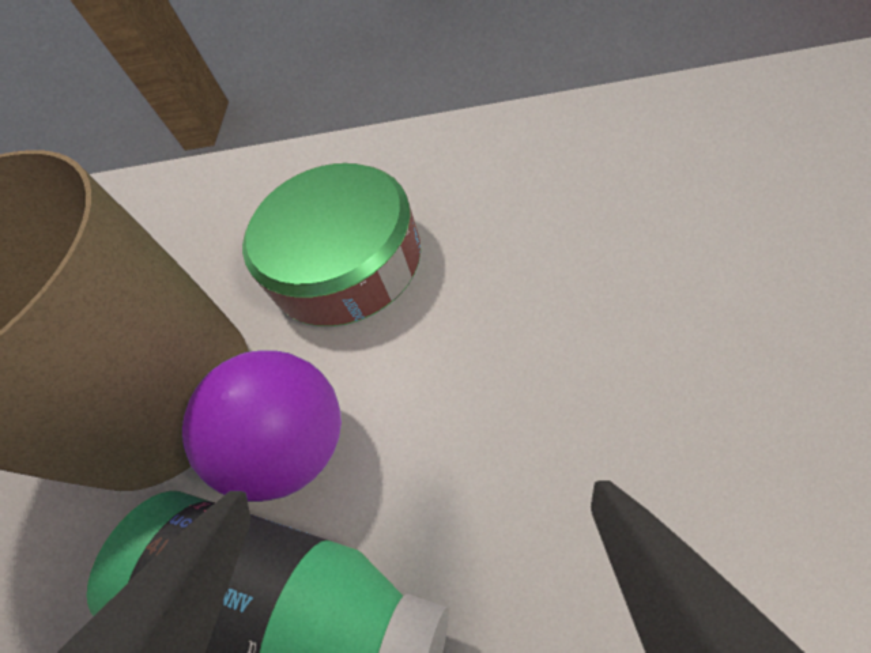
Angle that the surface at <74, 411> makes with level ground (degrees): 89
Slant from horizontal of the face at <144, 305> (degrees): 89
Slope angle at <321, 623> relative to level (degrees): 24
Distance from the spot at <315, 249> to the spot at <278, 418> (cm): 9
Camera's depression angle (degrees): 58
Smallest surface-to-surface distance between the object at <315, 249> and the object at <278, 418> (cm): 3
